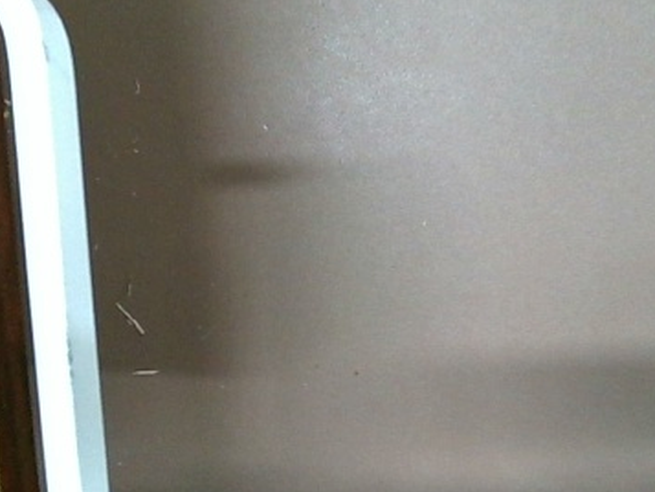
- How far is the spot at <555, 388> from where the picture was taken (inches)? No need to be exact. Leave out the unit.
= 10
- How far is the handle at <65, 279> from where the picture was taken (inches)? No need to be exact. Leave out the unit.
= 5
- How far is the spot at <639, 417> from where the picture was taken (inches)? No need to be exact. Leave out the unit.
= 10
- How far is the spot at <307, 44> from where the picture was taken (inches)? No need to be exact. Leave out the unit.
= 11
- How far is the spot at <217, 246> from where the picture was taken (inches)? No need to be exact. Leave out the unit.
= 11
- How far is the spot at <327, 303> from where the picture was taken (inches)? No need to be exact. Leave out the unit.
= 11
